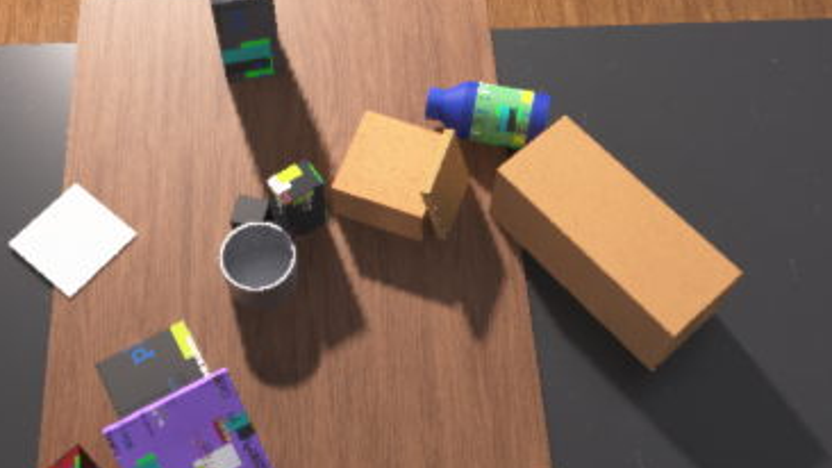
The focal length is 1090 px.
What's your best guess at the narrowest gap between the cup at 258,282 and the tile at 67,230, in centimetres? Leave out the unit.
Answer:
9.3
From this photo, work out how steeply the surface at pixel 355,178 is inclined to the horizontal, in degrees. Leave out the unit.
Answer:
0
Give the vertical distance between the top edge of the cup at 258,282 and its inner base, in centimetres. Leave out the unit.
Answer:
4.4
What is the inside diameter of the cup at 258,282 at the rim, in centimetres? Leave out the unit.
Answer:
6.0
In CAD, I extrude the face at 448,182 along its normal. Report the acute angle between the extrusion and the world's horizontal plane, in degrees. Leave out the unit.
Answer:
16
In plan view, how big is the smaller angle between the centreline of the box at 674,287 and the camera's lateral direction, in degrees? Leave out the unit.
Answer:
48
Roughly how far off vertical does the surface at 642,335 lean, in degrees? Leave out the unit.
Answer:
0
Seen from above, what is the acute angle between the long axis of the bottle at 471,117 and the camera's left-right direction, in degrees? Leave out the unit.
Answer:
11
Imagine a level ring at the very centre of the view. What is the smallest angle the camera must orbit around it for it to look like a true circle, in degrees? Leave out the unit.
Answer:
26
